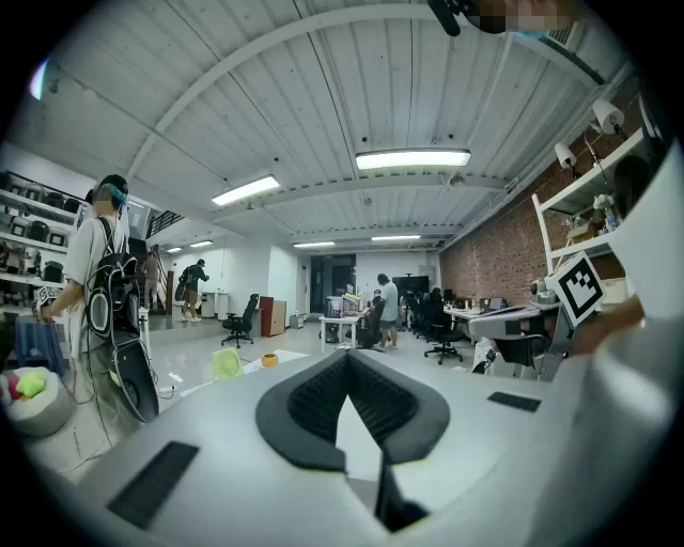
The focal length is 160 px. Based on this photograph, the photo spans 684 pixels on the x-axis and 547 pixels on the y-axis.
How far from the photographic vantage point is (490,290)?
2.500 meters

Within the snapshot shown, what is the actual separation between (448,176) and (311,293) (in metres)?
4.788

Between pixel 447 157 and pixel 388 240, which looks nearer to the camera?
pixel 447 157

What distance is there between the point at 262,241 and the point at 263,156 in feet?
8.944

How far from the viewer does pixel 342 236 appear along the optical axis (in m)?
4.371

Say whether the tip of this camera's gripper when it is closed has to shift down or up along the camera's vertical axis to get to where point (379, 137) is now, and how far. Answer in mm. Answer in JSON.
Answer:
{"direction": "up", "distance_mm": 1619}

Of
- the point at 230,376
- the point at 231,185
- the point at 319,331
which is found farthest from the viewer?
the point at 319,331

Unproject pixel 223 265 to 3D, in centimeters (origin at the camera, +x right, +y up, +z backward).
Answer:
(-364.6, 22.7, -428.5)

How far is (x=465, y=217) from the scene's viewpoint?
3.226m

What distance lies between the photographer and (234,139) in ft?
4.480

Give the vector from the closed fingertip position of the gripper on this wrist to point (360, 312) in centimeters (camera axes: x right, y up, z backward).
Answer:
(27.9, -60.0, -249.4)

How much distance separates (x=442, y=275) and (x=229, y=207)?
624.1 cm

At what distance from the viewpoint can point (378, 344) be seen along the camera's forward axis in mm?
3115

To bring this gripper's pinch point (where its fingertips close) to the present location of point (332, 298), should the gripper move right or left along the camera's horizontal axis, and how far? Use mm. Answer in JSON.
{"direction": "left", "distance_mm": 176}

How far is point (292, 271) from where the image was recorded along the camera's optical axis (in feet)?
16.279

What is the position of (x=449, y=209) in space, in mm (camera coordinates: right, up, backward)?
(2321, 1382, -3034)

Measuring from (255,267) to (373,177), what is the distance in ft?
11.705

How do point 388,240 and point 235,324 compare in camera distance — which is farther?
point 388,240

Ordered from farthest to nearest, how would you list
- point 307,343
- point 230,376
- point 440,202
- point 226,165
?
point 307,343
point 440,202
point 226,165
point 230,376

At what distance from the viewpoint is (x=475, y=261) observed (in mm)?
3075

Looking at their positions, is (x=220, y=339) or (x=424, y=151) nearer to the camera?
(x=424, y=151)

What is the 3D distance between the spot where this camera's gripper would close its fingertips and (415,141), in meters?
2.291

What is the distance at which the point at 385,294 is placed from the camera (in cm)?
302.8

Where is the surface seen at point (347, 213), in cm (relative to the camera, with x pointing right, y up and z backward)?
(10.2, 132.0, -343.0)

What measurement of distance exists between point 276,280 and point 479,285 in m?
4.945

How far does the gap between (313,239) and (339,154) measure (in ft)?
9.679

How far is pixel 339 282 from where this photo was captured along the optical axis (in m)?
5.215
